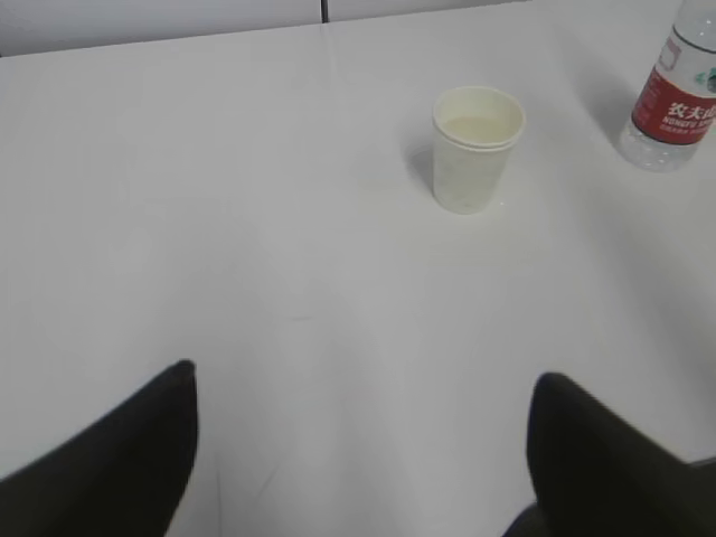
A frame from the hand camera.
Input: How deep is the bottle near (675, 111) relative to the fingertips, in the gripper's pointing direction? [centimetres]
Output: 36.2 cm.
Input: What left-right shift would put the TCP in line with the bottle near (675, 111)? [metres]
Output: Right by 0.250 m.
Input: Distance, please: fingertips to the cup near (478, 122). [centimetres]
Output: 35.9 cm.
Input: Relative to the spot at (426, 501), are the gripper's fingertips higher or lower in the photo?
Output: Higher.
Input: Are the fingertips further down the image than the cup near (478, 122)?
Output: Yes.
